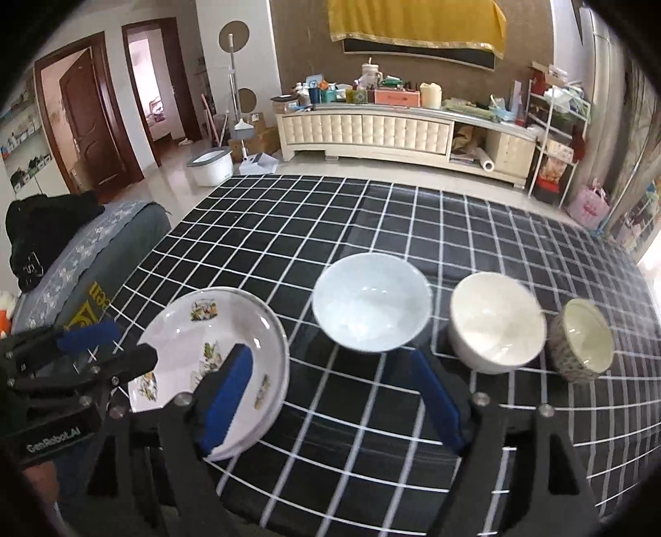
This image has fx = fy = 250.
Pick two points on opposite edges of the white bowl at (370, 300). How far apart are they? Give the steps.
Physical span ≈ 11.6 cm
Edge pixels: (312, 302), (431, 302)
Apparent span = 431 - 312 = 119 px
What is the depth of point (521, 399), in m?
0.19
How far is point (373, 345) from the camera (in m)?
0.24
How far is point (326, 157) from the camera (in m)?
1.62
